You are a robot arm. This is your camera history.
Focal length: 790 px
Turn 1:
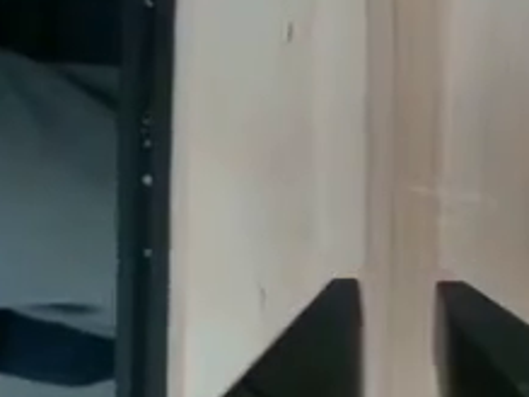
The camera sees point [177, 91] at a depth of 28.6 centimetres.
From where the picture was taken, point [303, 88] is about 27.3 centimetres away.
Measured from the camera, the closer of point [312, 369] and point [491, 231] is point [312, 369].
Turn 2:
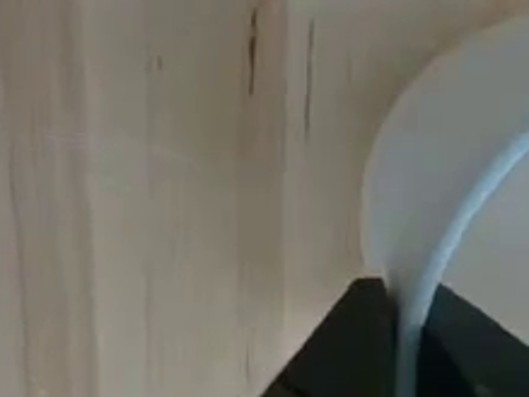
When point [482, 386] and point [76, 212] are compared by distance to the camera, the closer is point [482, 386].
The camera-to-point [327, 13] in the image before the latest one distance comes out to 26.9 centimetres.
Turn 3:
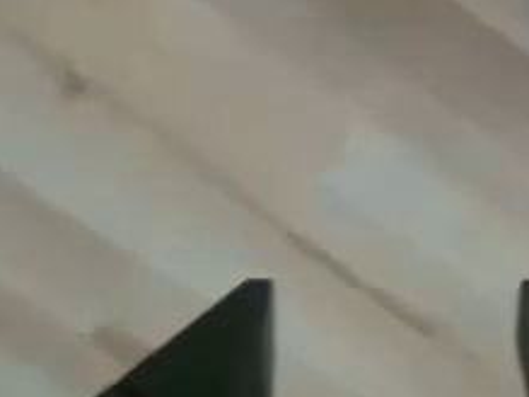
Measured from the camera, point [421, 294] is 26.5 centimetres away.
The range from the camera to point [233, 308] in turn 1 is 28.6 centimetres.
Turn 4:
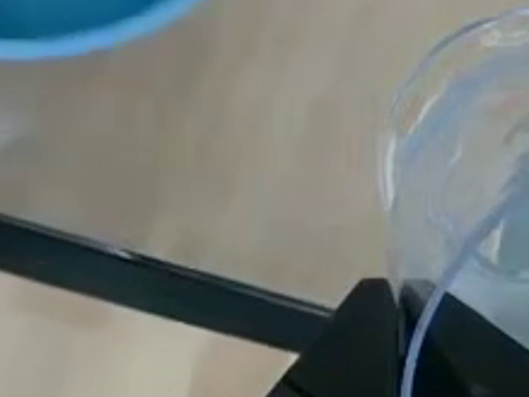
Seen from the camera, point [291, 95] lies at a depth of 22.2 centimetres.
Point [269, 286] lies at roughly 22.9 centimetres from the camera.
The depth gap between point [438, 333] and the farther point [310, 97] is 13.5 centimetres.
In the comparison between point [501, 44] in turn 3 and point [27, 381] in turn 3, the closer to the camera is point [501, 44] in turn 3.
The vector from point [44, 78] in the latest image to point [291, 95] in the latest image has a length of 6.5 centimetres.
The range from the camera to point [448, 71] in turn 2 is 15.3 centimetres.
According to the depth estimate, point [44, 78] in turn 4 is 20.7 centimetres from the camera.
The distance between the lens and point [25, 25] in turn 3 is 25.7 centimetres.
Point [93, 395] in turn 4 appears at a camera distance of 37.0 centimetres.
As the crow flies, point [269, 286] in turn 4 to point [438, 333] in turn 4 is 14.3 centimetres.
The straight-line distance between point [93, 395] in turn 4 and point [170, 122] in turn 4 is 19.7 centimetres.
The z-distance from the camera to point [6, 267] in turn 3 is 29.7 centimetres.
